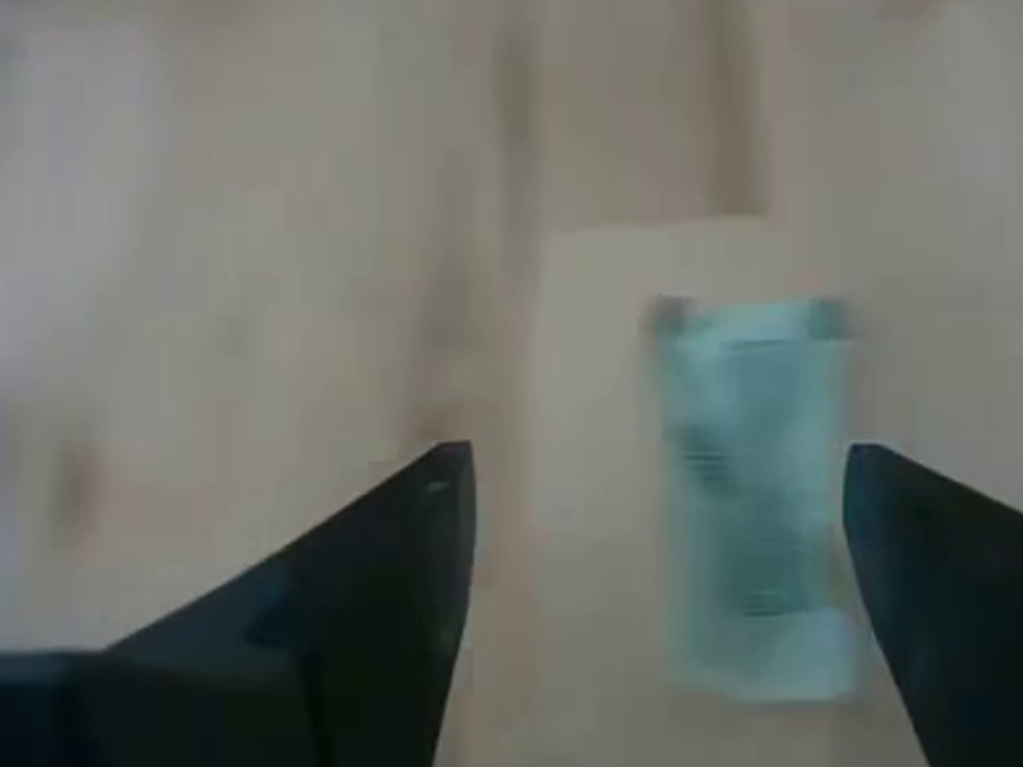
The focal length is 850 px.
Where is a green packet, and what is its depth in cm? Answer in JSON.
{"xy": [749, 359], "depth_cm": 14.1}
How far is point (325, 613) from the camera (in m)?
0.064
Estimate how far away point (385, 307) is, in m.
0.156
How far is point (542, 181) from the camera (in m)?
0.161
